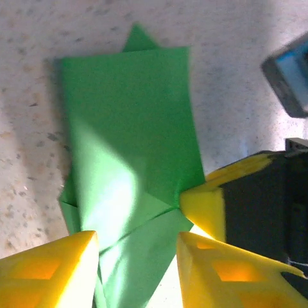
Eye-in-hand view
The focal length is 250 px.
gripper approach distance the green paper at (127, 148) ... 2 inches.
